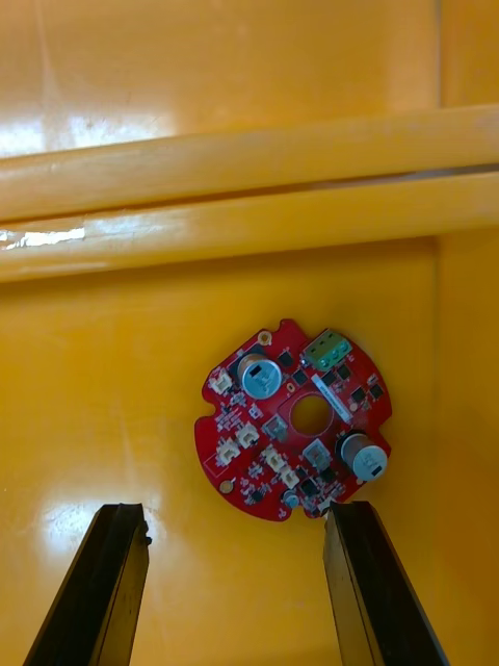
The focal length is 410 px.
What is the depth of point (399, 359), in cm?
18.9
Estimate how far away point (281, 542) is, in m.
0.210
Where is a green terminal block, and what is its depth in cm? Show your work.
Pixel: (327, 348)
Opposite edges: (312, 364), (340, 336)
Size in the image = √((340 - 312)² + (364 - 336)²) = 40 px
Actual size ≈ 1.7 cm
Distance = focal length × actual size / size in the image = 410 × 1.7 / 40 = 17.4 cm
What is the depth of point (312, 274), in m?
0.179
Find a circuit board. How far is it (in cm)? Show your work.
Pixel: (254, 444)
Opposite edges: (211, 483), (373, 363)
Size in the image = √((373 - 211)² + (483 - 363)²) = 202 px
Actual size ≈ 9.2 cm
Distance = focal length × actual size / size in the image = 410 × 9.2 / 202 = 18.7 cm
